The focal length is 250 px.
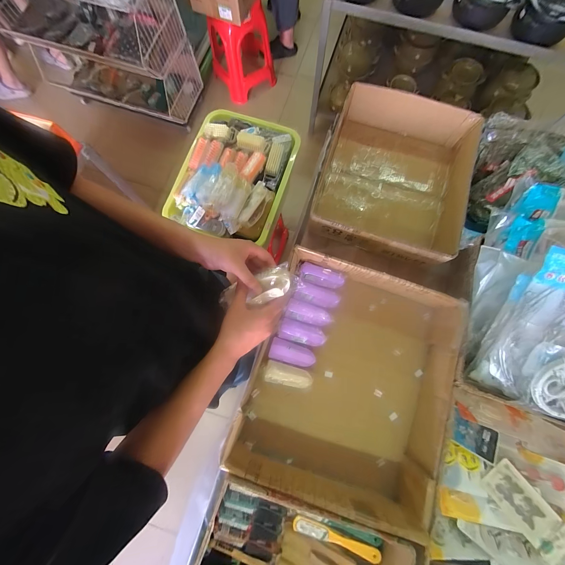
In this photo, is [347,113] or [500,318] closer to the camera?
[500,318]

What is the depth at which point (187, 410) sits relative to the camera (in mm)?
371

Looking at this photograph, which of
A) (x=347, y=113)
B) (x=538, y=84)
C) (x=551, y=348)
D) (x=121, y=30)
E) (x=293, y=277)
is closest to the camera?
(x=293, y=277)

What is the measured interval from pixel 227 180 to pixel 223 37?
1344mm

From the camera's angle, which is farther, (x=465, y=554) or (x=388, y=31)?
(x=388, y=31)

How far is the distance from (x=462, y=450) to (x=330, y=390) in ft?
1.19

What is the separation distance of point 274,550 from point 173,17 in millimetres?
2244

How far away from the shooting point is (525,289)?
0.55 meters

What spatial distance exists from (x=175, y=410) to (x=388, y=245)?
0.65 meters

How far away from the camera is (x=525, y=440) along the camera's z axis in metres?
0.63

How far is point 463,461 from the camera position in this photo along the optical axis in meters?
0.64

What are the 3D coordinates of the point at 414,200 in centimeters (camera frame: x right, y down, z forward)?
(43.6, -27.1, 80.7)

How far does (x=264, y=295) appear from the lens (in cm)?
44.6

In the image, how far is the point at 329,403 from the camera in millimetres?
703

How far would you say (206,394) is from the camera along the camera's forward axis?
0.39 meters

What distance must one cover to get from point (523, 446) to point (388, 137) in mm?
976

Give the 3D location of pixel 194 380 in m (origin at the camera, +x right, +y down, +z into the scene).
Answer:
(-0.139, 0.155, 0.386)

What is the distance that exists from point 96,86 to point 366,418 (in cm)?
244.2

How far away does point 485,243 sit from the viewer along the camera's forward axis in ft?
2.17

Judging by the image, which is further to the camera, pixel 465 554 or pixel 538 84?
pixel 538 84

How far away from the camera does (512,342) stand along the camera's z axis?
1.942 ft

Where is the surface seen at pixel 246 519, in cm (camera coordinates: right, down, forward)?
(-8.9, 59.2, 61.4)

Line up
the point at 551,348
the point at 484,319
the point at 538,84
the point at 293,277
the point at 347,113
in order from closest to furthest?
the point at 293,277
the point at 551,348
the point at 484,319
the point at 347,113
the point at 538,84
